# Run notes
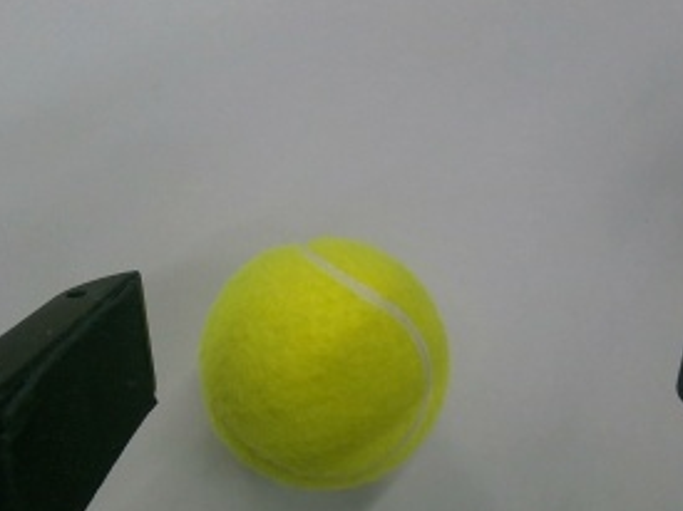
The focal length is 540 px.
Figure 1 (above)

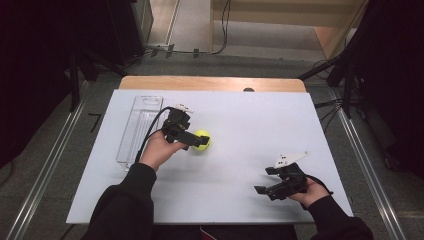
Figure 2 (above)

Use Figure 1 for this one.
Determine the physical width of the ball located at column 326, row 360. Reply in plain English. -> It's about 6.2 centimetres across.
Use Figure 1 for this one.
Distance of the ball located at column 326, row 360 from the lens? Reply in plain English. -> I'd say 11.8 centimetres.
